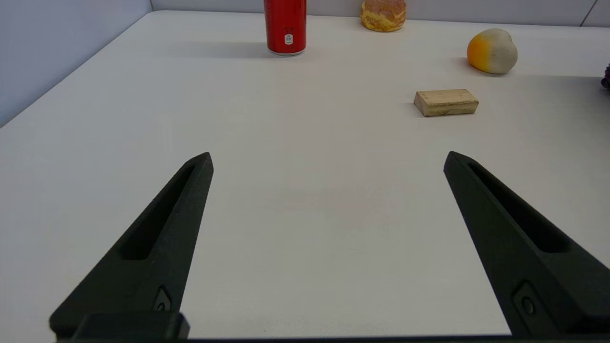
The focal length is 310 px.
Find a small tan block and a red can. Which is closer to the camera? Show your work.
Small tan block: pixel (446, 102), depth ~ 33.1 cm
Red can: pixel (285, 25), depth ~ 41.0 cm
Comparison: 33.1 < 41.0
Answer: small tan block
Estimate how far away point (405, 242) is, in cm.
21.5
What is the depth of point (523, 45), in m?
0.505
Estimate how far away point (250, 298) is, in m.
0.183
